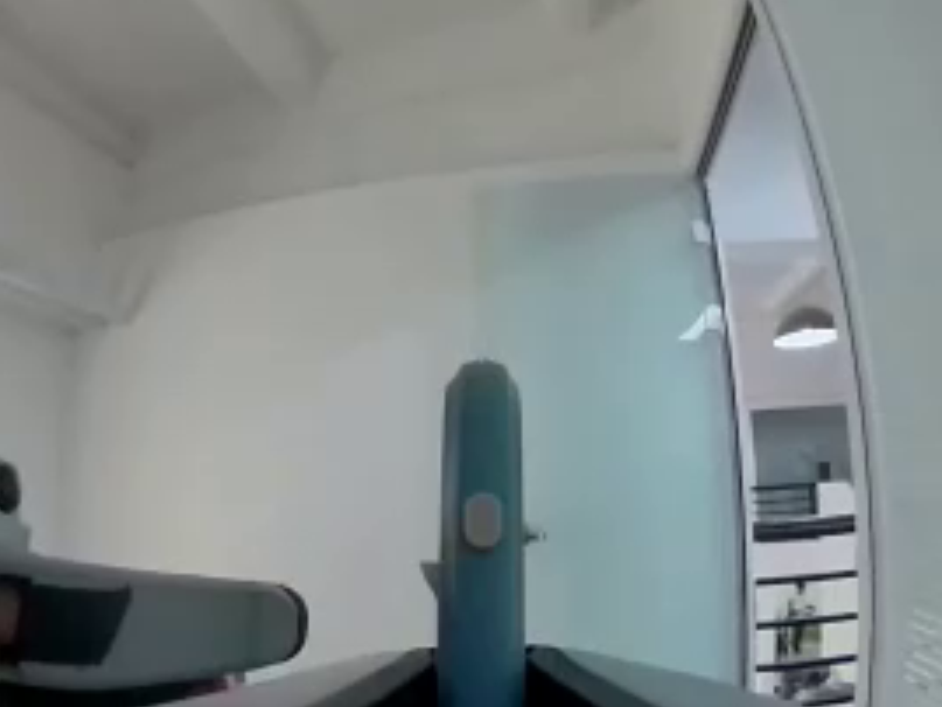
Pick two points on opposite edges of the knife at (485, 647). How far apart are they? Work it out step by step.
Actual span: about 1.6 cm
Edges: (437, 646), (521, 648)
Span in pixels = sqrt((521 - 437)^2 + (648 - 646)^2) = 84 px
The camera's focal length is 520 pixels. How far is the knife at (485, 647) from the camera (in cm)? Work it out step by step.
Distance from the camera = focal length * actual span / span in pixels = 520 * 1.6 / 84 = 9.9 cm
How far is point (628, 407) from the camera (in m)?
1.863
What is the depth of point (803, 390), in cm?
301.8
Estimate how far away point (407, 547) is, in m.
1.927
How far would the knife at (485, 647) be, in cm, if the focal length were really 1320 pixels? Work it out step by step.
Distance from the camera = focal length * actual span / span in pixels = 1320 * 1.6 / 84 = 25.1 cm
